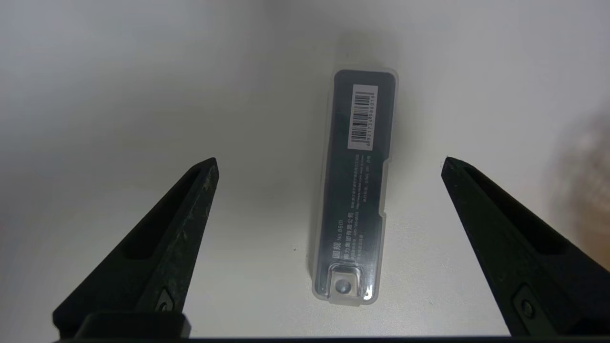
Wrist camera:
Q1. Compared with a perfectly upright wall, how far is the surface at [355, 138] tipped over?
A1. 88 deg

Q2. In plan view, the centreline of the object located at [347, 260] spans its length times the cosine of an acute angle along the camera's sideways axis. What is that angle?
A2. 85 deg

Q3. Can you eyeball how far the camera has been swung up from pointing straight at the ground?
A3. 4 deg

